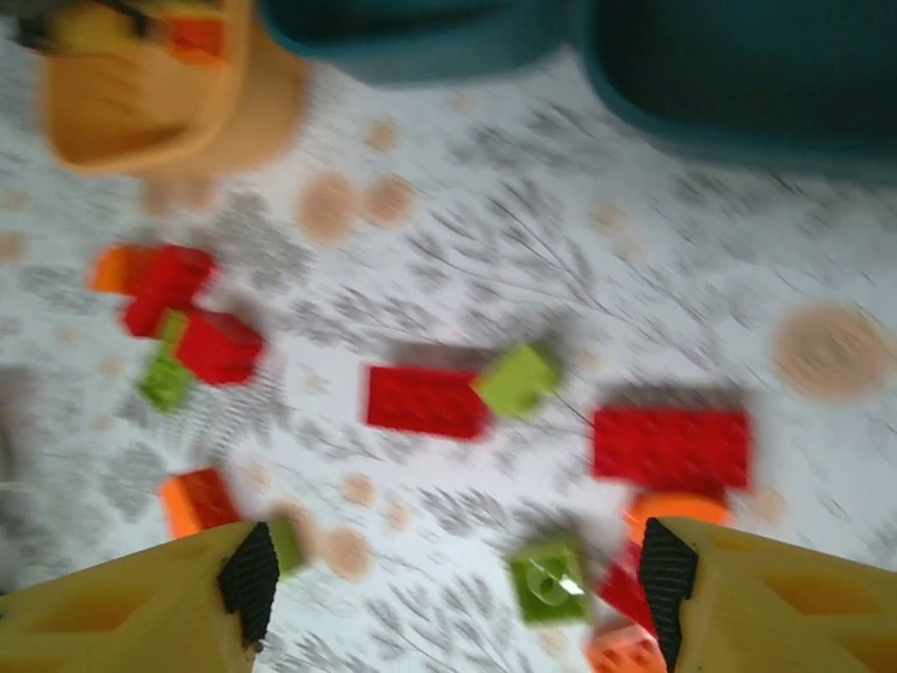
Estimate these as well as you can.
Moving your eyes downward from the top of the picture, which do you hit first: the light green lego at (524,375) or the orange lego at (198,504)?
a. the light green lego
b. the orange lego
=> a. the light green lego
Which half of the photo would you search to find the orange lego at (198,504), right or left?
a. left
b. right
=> a. left
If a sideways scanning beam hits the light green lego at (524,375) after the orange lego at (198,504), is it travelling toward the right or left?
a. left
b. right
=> b. right
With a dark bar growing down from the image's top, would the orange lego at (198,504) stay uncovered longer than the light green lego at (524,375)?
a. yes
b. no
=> a. yes
